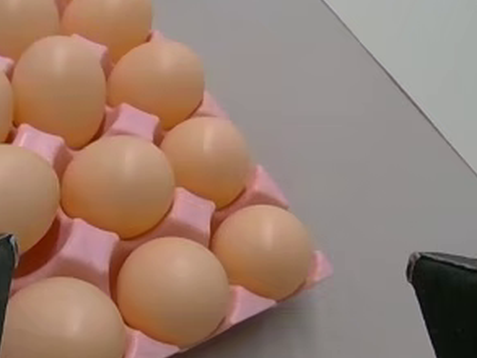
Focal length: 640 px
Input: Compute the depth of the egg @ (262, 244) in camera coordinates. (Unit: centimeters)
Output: 23.9 centimeters
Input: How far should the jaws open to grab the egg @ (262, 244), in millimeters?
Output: 40 millimeters
